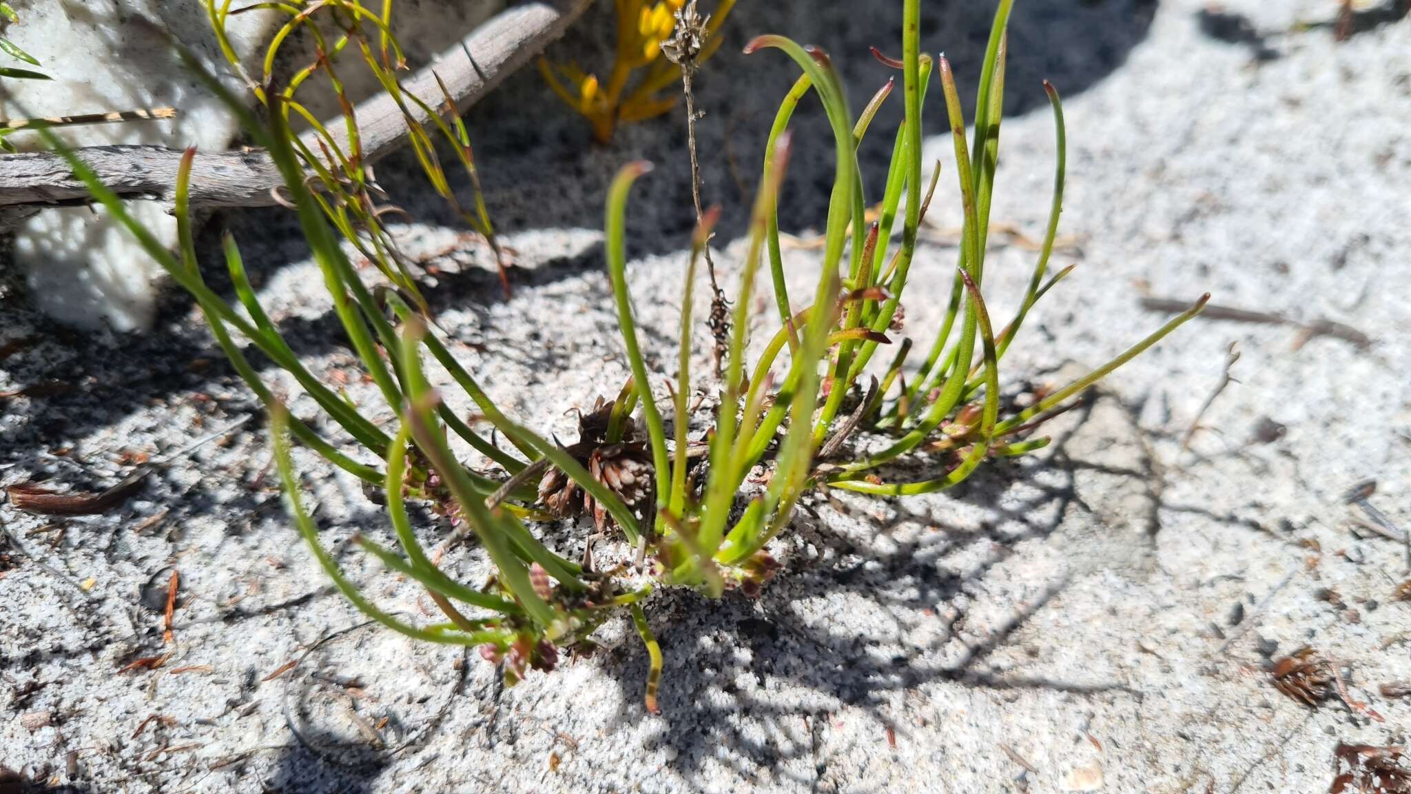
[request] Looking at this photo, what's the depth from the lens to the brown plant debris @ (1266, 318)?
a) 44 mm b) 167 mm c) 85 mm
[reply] b)
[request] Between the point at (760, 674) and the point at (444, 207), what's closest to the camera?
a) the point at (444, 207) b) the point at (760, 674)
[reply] b)
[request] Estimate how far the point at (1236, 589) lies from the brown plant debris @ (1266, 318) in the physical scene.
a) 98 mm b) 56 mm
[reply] b)
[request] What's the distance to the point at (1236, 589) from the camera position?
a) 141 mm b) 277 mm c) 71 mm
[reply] a)
